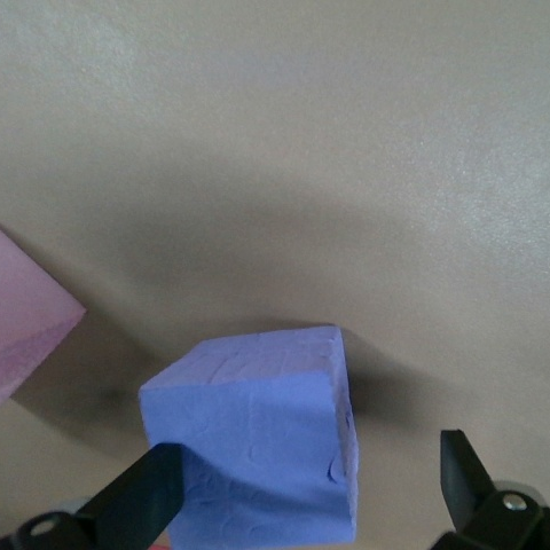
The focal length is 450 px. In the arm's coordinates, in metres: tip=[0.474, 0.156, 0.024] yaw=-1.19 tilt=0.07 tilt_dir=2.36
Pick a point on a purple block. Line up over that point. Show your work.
Purple block: pixel (254, 406)
Going straight down, the gripper lands at: (311, 438)
Offset right in the picture ≈ -0.012 m
Offset up in the picture ≈ 0.026 m
Picture right, in the arm's axes = (cos(yaw), sin(yaw)) = (cos(-1.19), sin(-1.19)) = (0.372, -0.928)
Picture up, in the arm's axes = (-sin(yaw), cos(yaw)) = (0.928, 0.372)
Move = offset right * picture right + offset up * picture up = -0.012 * (0.372, -0.928) + 0.026 * (0.928, 0.372) = (0.020, 0.021) m
Target = tip + move = (0.474, 0.156) + (0.020, 0.021) = (0.494, 0.177) m
Distance to move = sqrt(0.020^2 + 0.021^2) = 0.029 m
Already lined up (within 0.02 m)? 0.029 >= 0.02, so no
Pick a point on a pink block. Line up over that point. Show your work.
Pink block: pixel (23, 312)
Going straight down, the gripper lands at: (311, 438)
Offset right in the picture ≈ -0.108 m
Offset up in the picture ≈ 0.047 m
Picture right, in the arm's axes = (cos(yaw), sin(yaw)) = (cos(-1.19), sin(-1.19)) = (0.372, -0.928)
Picture up, in the arm's axes = (-sin(yaw), cos(yaw)) = (0.928, 0.372)
Move = offset right * picture right + offset up * picture up = -0.108 * (0.372, -0.928) + 0.047 * (0.928, 0.372) = (0.003, 0.118) m
Target = tip + move = (0.474, 0.156) + (0.003, 0.118) = (0.477, 0.274) m
Distance to move = sqrt(0.003^2 + 0.118^2) = 0.118 m
Already lined up (within 0.02 m)? 0.118 >= 0.02, so no
